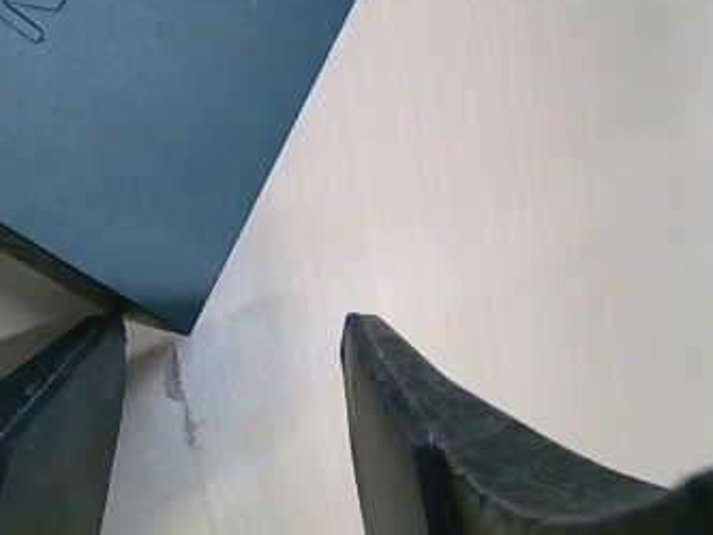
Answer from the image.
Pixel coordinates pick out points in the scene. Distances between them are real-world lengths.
<question>Quick check: how far is pixel column 48, row 90 from pixel column 388, row 424?</question>
<answer>6.4 centimeters</answer>
<question>Please verify whether the lens is less than 4 centimeters from pixel column 48, row 90. Return a boolean.</question>
<answer>False</answer>
<question>Out of pixel column 425, row 86 and pixel column 277, row 227, which is closer in?</question>
<answer>Pixel column 277, row 227</answer>
<question>Can you tell how far pixel column 281, row 260 is from the camera?</question>
<answer>17.5 centimeters</answer>
<question>I want to know how far pixel column 504, row 60 is from the camera.</question>
<answer>22.1 centimeters</answer>
<question>Quick one: depth of pixel column 388, row 424?</question>
<answer>10.0 centimeters</answer>
<question>How far does pixel column 277, row 227 sit from pixel column 281, row 260?</question>
<answer>0.7 centimeters</answer>
